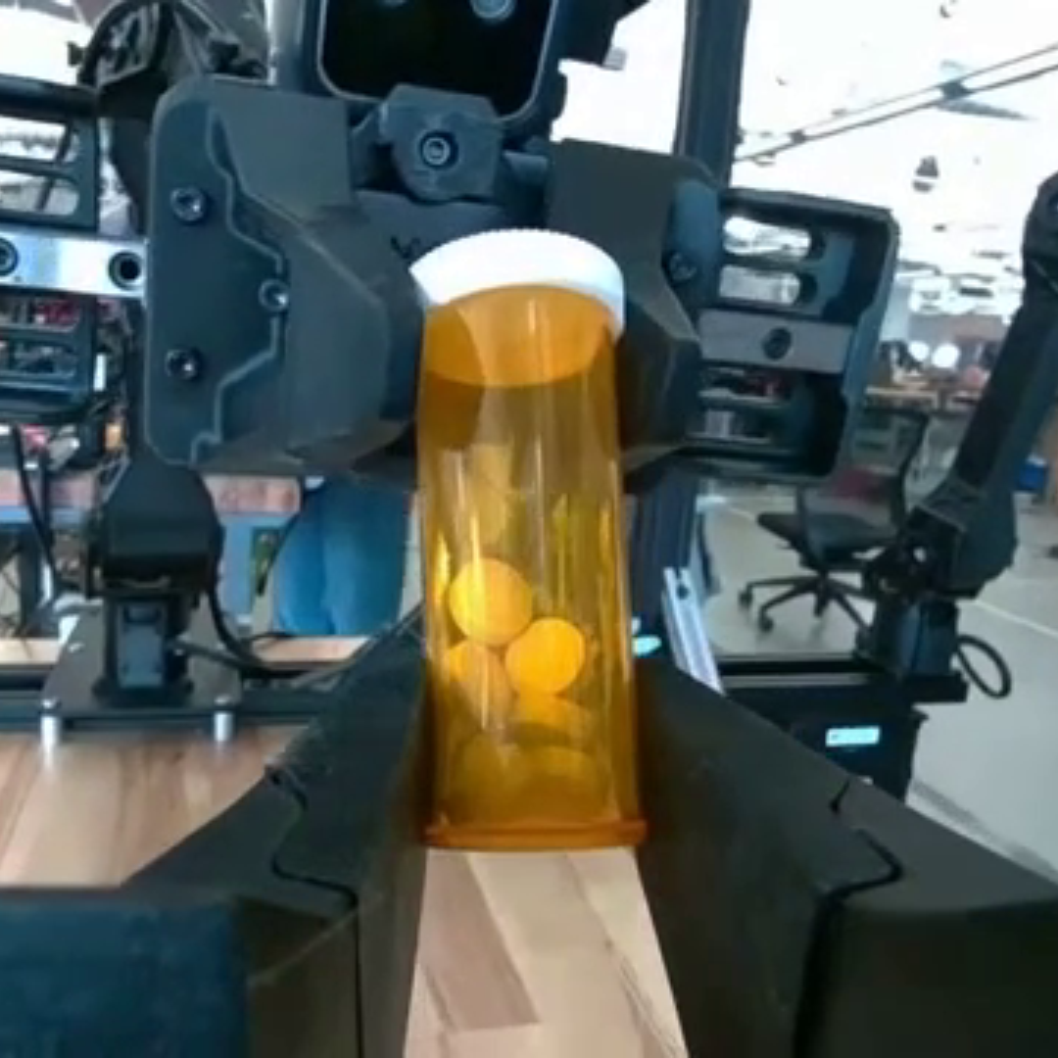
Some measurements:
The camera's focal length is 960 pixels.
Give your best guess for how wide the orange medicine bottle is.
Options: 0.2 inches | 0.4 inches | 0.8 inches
0.8 inches
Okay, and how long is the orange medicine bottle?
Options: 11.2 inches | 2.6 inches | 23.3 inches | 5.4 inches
2.6 inches
